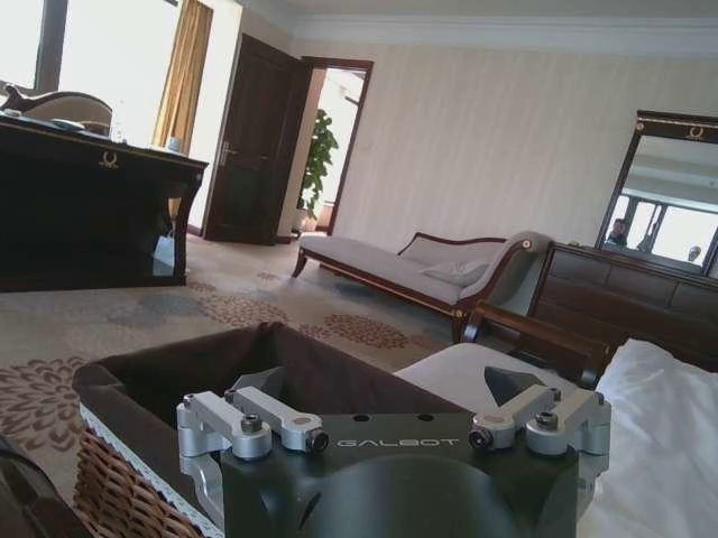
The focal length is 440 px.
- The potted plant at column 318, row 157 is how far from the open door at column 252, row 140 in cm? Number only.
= 96
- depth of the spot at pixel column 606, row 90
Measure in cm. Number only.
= 316
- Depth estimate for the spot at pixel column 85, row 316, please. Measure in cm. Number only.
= 203
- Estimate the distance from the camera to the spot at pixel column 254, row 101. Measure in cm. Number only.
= 416
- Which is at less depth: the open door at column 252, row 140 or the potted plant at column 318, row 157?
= open door
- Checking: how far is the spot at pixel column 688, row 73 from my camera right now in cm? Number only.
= 292
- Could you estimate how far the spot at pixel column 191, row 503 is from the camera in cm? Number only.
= 34
